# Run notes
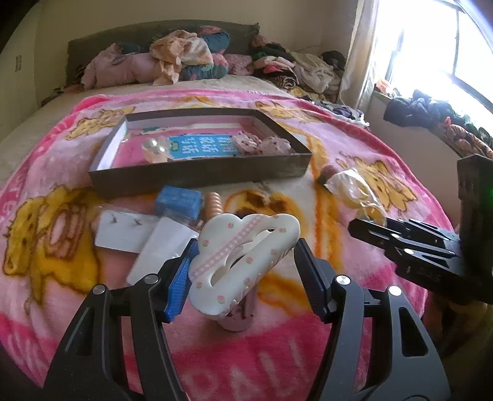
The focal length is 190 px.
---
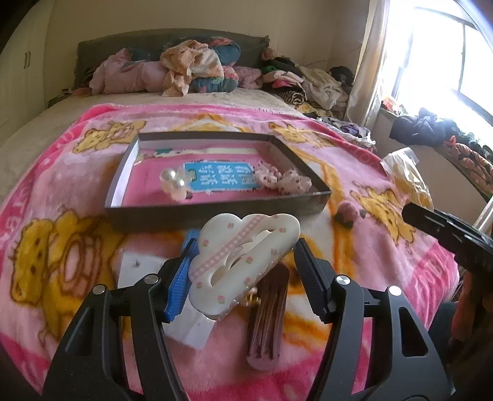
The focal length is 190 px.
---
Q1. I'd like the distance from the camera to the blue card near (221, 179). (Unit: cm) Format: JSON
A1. {"result_cm": 29.8}

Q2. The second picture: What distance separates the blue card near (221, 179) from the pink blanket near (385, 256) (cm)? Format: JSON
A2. {"result_cm": 28.7}

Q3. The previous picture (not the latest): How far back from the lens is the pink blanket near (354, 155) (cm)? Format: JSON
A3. {"result_cm": 39.8}

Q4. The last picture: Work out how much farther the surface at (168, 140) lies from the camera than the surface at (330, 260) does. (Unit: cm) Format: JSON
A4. {"result_cm": 14.1}

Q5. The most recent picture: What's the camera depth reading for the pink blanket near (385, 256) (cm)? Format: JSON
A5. {"result_cm": 22.0}

